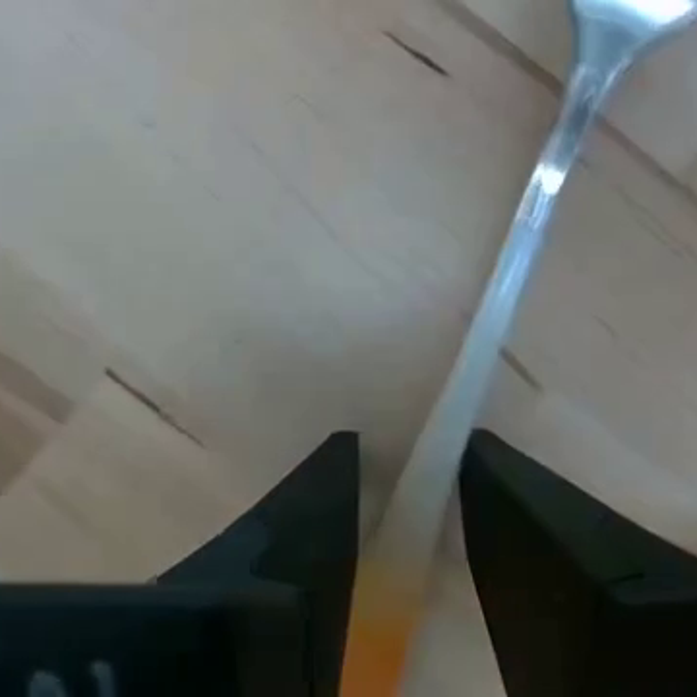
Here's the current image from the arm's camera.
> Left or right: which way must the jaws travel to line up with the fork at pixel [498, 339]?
right
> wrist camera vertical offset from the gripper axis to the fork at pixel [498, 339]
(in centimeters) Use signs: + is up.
2.0
